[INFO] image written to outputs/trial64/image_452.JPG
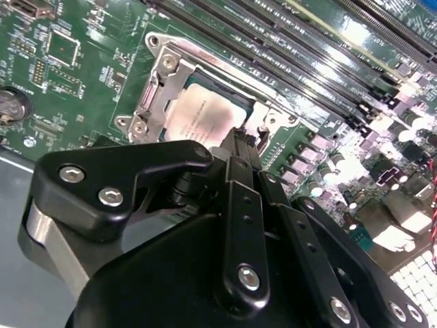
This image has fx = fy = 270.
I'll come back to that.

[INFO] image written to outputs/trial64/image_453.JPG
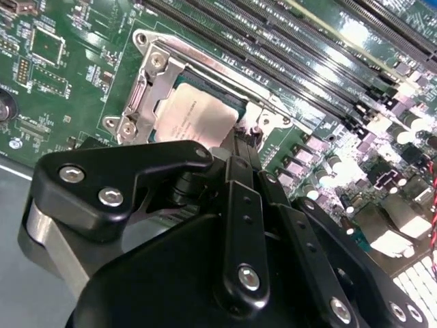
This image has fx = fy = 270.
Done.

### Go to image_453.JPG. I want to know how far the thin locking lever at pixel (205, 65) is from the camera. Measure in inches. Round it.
6

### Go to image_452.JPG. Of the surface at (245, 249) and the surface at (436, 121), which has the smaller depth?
surface at (245, 249)

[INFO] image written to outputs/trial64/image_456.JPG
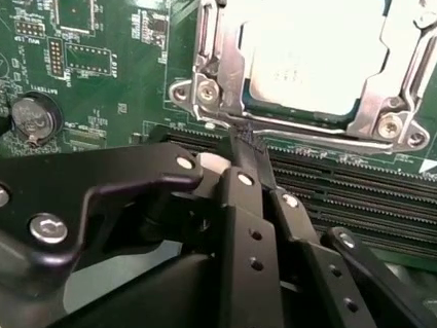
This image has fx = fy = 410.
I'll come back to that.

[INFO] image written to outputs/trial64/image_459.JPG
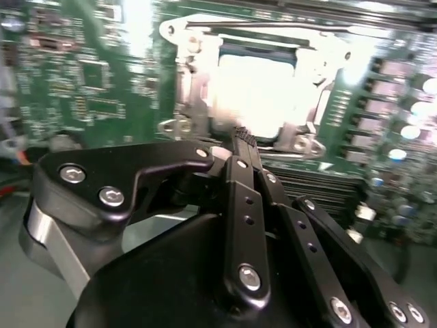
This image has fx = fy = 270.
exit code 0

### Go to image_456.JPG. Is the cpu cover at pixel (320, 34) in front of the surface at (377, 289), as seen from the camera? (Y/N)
N

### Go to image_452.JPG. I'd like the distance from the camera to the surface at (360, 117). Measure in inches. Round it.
6

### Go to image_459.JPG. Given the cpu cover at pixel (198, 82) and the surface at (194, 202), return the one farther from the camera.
cpu cover at pixel (198, 82)

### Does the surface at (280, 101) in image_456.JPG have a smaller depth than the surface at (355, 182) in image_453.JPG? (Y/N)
Y

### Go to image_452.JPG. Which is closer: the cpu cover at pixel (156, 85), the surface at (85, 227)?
surface at (85, 227)

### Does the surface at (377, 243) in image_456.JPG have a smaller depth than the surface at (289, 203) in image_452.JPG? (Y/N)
N

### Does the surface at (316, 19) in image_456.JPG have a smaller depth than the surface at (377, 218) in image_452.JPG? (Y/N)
Y

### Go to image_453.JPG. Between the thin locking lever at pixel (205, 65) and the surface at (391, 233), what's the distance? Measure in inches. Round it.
6

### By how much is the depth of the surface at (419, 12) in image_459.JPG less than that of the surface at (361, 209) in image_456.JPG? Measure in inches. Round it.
2

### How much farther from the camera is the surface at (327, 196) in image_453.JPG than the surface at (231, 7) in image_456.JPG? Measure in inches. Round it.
2

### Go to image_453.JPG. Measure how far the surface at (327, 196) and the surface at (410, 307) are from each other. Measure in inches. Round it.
4

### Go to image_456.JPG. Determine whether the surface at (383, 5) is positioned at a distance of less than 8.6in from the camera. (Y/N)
Y

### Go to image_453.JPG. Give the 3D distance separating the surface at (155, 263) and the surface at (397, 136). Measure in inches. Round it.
6

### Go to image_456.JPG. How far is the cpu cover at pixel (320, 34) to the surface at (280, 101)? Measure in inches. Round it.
1

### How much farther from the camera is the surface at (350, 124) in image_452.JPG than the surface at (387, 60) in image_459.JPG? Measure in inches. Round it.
1

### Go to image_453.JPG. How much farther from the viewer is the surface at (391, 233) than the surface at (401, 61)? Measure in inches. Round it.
1

